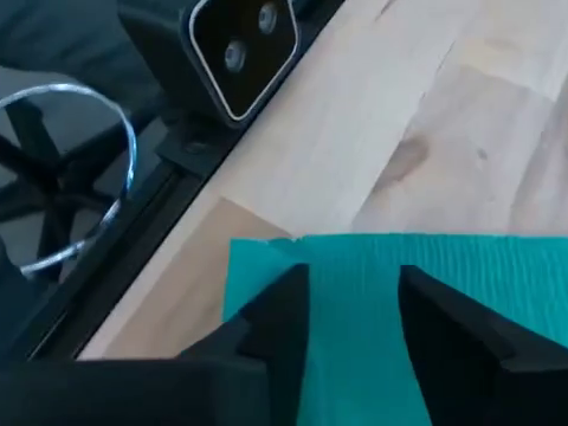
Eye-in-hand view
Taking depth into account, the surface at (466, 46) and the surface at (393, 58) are 3.0 centimeters apart.
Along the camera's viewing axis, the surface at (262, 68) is 13.0 centimeters out.
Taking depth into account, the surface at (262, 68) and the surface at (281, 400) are 10.2 centimeters apart.
